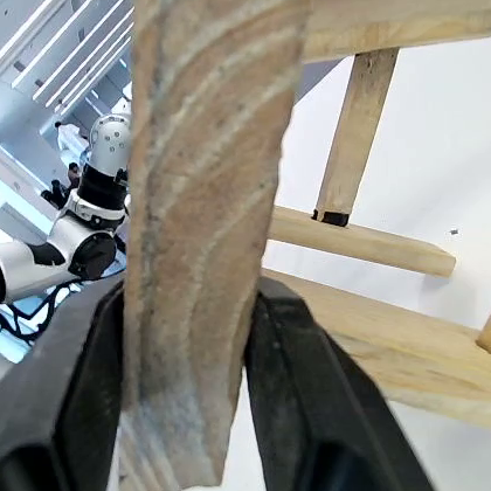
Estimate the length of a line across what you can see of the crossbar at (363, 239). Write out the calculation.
Real span ≈ 2.1 cm
Edge pixels: (360, 258), (366, 228)
Apparent span = sqrt((366 - 360)^2 + (258 - 228)^2) = 31 px
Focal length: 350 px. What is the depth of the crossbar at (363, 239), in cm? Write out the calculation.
Depth = focal length * real span / apparent span = 350 * 2.1 / 31 = 23.7 cm
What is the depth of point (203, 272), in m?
0.071
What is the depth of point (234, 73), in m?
0.065
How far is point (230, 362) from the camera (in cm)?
7.8
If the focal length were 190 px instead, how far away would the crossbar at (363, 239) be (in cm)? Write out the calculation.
Depth = focal length * real span / apparent span = 190 * 2.1 / 31 = 12.9 cm
